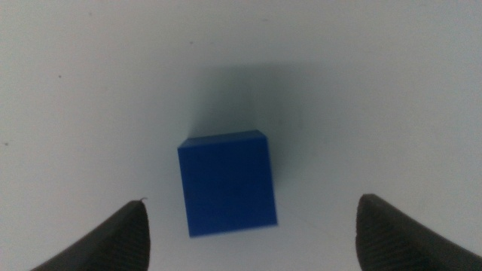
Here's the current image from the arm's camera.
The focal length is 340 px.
[request] aligned with the blue cube at column 227, row 183 within 3.8 cm?
[reply] yes
[request] From the tips of the fingers, how far forward along the approach axis is the blue cube at column 227, row 183? Roughly is fine. Reply in plain English.
[reply] Roughly 6 cm ahead of the tips.
